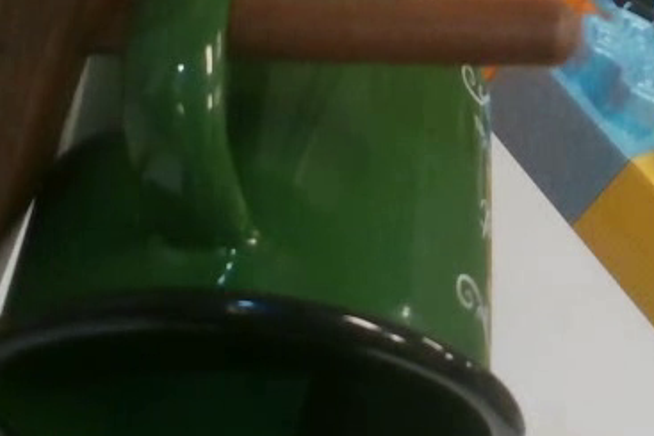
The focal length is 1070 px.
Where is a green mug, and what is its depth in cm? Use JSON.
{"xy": [250, 280], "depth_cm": 14.5}
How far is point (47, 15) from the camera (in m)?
0.131
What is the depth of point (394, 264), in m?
0.157
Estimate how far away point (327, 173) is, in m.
0.161
